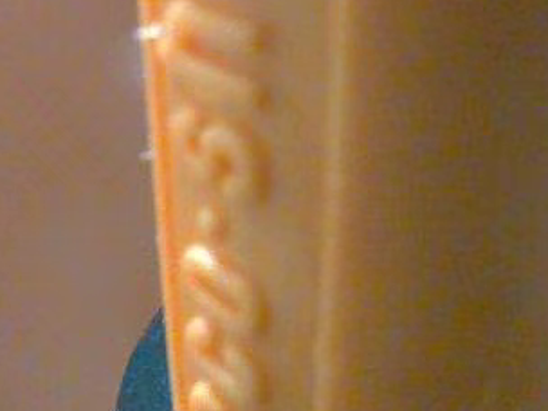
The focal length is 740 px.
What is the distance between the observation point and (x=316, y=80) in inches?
2.01

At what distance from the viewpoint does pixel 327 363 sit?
6.1 centimetres

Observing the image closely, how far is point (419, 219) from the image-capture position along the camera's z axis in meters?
0.053

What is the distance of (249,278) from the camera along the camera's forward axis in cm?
6.2

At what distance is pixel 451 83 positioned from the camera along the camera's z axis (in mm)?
48

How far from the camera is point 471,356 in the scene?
58 millimetres

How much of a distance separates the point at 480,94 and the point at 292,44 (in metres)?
0.013

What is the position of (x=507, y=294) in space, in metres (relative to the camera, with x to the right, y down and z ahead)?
(0.017, 0.007, 0.055)

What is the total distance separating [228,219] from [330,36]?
0.061ft

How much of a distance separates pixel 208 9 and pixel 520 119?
0.076 ft

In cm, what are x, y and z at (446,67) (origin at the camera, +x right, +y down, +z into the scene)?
(1.1, -0.9, 4.8)

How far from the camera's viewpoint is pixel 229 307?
6.5 cm

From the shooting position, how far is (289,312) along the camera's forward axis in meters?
0.061

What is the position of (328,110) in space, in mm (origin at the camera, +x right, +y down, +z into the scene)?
(4, -7, 52)

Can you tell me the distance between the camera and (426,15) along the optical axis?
0.046m

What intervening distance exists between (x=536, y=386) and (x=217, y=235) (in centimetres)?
2.8
